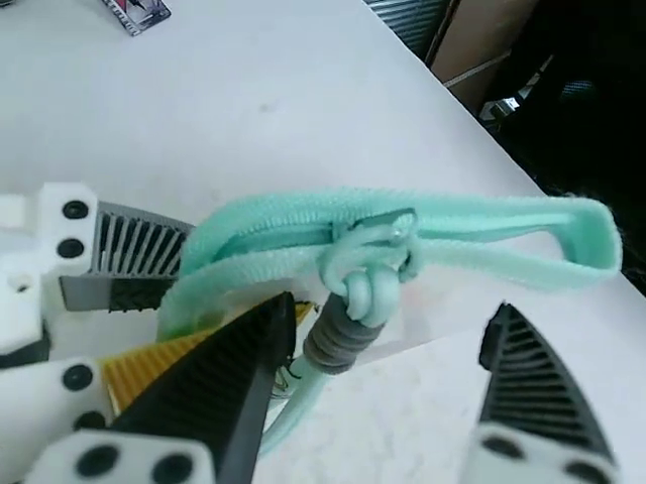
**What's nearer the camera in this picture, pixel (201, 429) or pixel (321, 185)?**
Pixel (201, 429)

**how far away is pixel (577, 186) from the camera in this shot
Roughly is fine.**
610 mm

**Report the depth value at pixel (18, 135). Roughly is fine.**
341 mm

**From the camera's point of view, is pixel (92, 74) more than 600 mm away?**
No

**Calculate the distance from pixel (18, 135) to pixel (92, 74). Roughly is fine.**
85 mm

